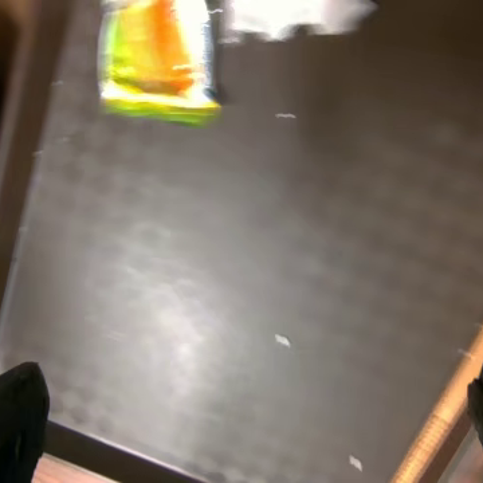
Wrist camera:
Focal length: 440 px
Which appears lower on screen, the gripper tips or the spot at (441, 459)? the spot at (441, 459)
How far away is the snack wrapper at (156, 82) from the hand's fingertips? 172 mm
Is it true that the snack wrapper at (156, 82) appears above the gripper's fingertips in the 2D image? yes
